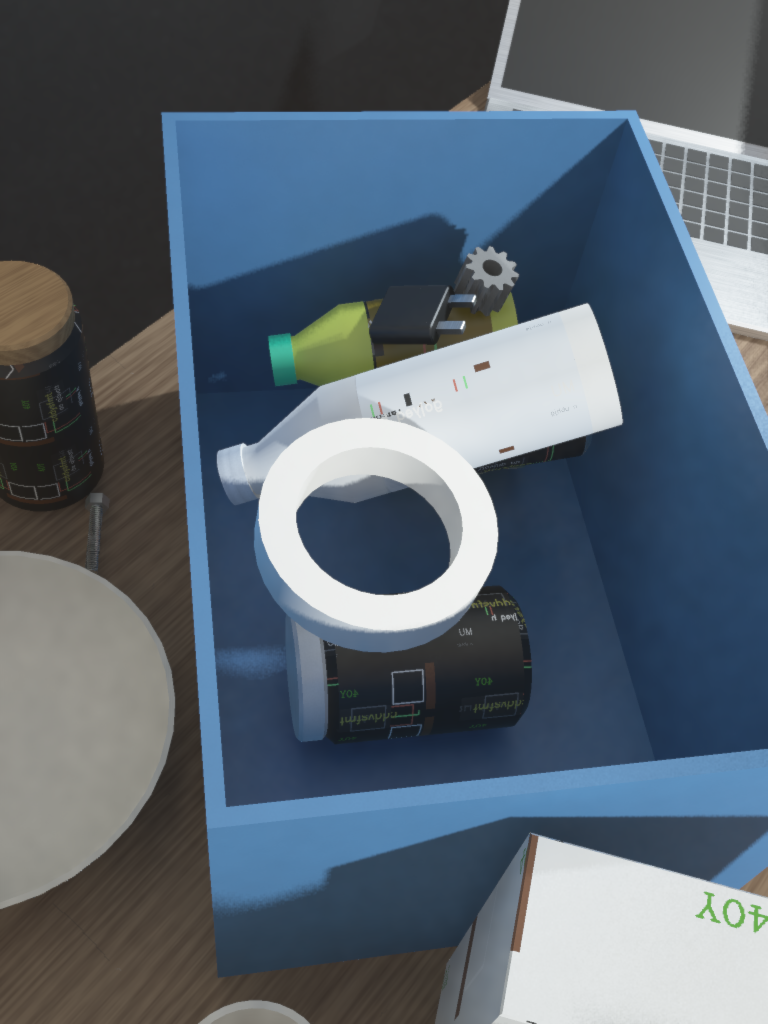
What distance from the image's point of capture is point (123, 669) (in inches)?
24.27

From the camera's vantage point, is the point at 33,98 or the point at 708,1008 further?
the point at 33,98

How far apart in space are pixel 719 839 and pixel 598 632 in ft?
0.708

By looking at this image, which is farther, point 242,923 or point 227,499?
point 227,499

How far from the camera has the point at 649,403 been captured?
61.9 centimetres

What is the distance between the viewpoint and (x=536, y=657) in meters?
0.673

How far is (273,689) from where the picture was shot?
644 mm

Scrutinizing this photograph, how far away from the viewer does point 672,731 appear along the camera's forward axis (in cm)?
61.7

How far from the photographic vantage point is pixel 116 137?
979 millimetres

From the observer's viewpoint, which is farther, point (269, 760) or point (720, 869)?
point (269, 760)

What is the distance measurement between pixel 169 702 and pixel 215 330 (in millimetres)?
253

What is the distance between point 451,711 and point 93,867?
201 mm

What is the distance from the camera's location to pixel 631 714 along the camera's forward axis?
0.658m

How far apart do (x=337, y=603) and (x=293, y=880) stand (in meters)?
0.113

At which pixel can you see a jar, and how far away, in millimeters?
(414, 680), 579 millimeters

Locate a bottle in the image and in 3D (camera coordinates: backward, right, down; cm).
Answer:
(457,402), at (-54.5, 3.6, -5.3)

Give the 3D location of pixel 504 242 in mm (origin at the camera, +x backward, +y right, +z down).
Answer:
(-687, 73, -164)

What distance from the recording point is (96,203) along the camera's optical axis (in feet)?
3.307

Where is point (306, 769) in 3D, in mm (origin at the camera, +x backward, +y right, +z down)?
(-619, -43, 141)
